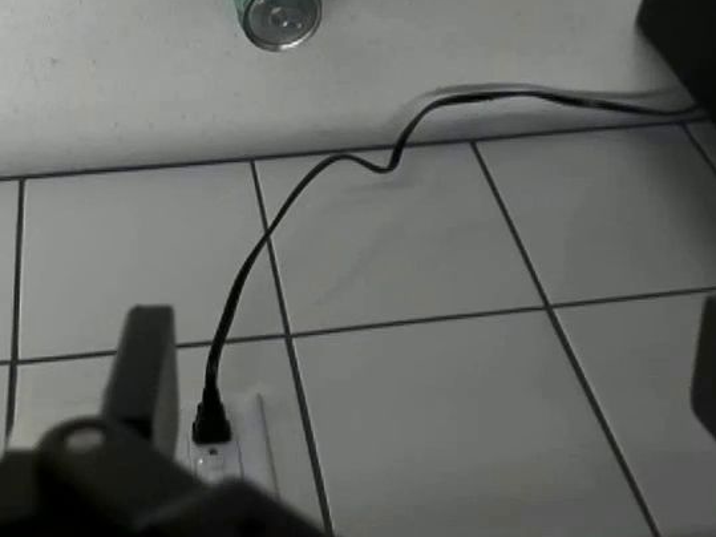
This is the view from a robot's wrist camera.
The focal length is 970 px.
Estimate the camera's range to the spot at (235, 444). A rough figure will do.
Roughly 66 centimeters

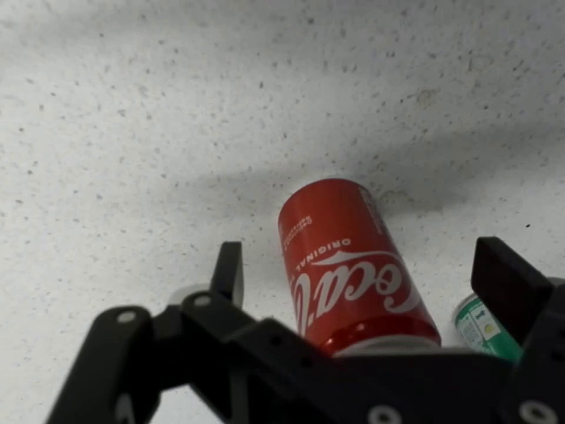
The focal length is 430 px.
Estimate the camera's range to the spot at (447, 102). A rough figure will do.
Roughly 21 centimeters

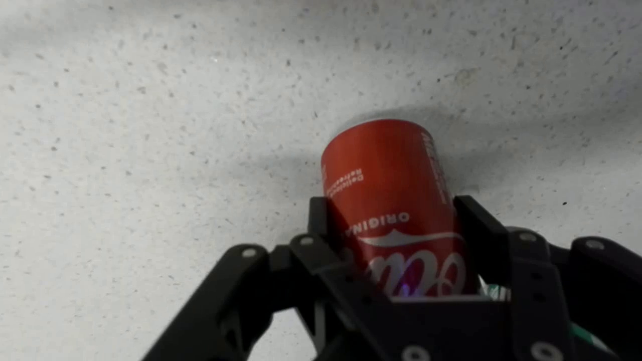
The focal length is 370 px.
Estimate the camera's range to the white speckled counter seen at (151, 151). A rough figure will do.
Roughly 18 centimeters

